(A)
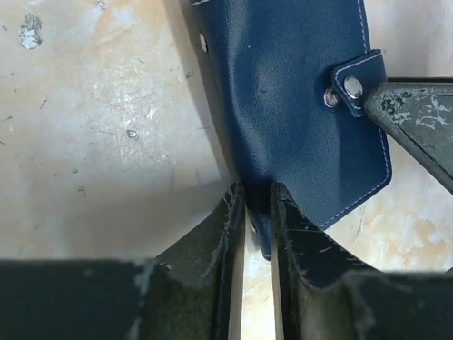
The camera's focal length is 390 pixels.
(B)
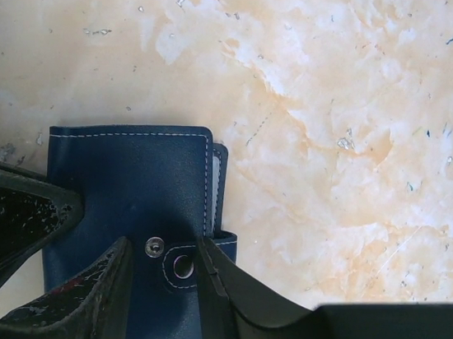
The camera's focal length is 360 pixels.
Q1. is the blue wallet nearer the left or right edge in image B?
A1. left

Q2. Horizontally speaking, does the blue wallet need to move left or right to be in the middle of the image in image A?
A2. left

